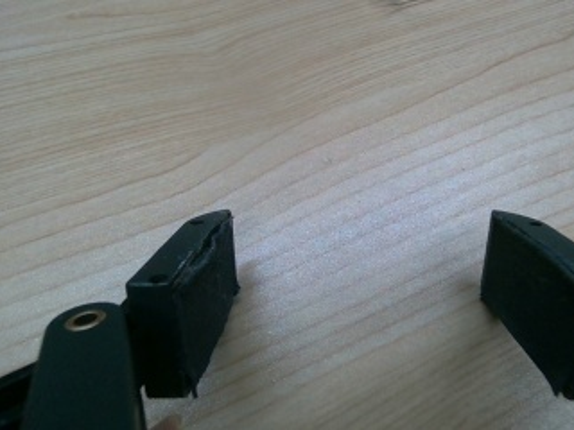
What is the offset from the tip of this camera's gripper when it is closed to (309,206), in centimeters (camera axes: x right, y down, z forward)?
(-1.3, -1.0, 0.6)

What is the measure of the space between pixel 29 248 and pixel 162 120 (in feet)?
0.187

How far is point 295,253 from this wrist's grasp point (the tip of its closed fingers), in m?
0.018

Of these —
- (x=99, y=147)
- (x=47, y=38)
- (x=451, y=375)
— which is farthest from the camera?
(x=47, y=38)

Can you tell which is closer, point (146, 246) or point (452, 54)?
point (146, 246)

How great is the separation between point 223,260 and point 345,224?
0.141ft

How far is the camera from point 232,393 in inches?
3.71

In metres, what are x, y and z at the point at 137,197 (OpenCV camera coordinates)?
(-0.046, -0.005, 0.125)

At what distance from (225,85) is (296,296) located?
0.283 feet

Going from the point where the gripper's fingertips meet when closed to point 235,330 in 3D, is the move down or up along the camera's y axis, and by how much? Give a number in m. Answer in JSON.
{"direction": "down", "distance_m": 0.022}

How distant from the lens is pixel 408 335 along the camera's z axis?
97 mm

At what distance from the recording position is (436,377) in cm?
9.1

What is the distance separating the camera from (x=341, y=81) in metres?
0.144

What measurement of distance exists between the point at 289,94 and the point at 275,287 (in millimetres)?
74

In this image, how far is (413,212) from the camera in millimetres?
115

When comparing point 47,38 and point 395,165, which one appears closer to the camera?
point 395,165

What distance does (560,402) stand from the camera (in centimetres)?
8.6

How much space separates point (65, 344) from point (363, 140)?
0.101m

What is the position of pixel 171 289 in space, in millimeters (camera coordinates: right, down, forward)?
(-19, 12, 65)

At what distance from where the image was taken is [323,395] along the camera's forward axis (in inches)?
3.62

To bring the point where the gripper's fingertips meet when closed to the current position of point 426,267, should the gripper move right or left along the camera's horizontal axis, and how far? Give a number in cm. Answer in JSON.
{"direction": "right", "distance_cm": 1.9}

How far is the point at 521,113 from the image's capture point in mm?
130

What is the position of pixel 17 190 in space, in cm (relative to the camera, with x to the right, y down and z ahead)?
(-8.5, -0.8, 13.0)

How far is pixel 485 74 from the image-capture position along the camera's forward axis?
141mm

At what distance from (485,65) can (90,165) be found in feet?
0.481

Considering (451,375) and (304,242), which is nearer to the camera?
(451,375)

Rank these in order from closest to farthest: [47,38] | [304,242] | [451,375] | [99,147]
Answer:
[451,375] < [304,242] < [99,147] < [47,38]
